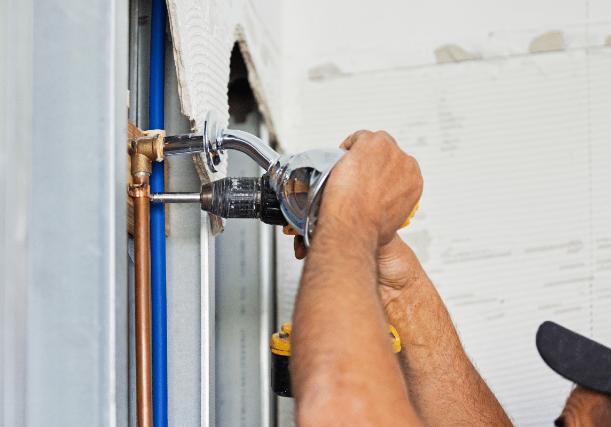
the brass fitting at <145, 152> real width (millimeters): 39
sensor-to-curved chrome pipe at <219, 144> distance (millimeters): 550
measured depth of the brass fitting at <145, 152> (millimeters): 558
